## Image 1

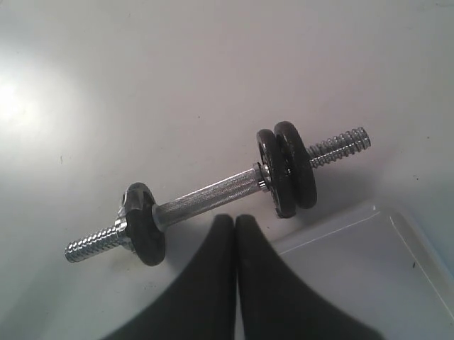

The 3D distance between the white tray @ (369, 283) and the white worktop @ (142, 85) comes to forty-five centimetres.
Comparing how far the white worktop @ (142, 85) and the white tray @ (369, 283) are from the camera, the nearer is the white tray.
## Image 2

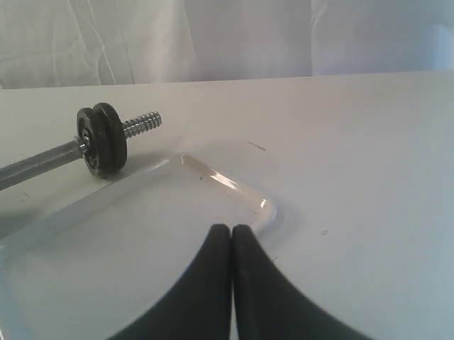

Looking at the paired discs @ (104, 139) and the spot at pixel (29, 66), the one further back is the spot at pixel (29, 66).
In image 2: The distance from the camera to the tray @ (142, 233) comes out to thirty-eight centimetres.
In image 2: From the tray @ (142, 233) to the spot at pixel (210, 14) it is forty-eight centimetres.
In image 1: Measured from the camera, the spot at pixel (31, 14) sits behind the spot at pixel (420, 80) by forty-four centimetres.
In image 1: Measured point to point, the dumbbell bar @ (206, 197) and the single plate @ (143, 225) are seven centimetres apart.
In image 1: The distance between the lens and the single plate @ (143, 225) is thirty-five centimetres.
